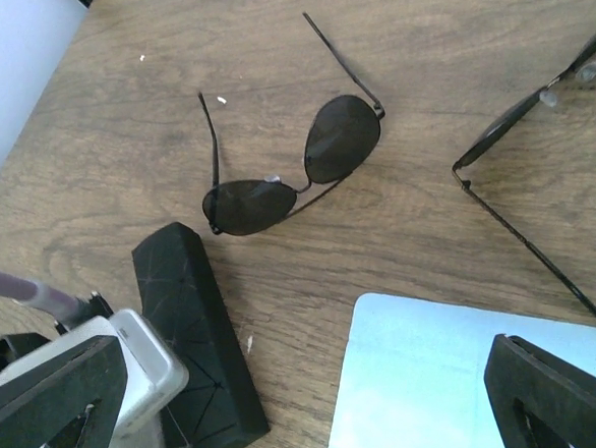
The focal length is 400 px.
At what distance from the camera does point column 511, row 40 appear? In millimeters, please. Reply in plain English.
Along the camera's viewing axis, point column 511, row 40 is 263 millimetres out.
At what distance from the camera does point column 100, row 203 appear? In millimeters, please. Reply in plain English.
Along the camera's viewing axis, point column 100, row 203 is 415 millimetres out.
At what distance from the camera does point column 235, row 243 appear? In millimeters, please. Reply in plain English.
Along the camera's viewing axis, point column 235, row 243 is 309 millimetres out.
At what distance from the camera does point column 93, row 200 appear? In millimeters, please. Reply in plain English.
Along the camera's viewing axis, point column 93, row 200 is 423 millimetres out.
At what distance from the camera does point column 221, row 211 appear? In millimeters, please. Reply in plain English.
Along the camera's viewing axis, point column 221, row 211 is 273 millimetres out.
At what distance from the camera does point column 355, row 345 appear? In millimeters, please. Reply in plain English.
Along the camera's viewing axis, point column 355, row 345 is 237 millimetres out.
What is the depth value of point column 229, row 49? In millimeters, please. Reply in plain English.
The depth of point column 229, row 49 is 411 millimetres.
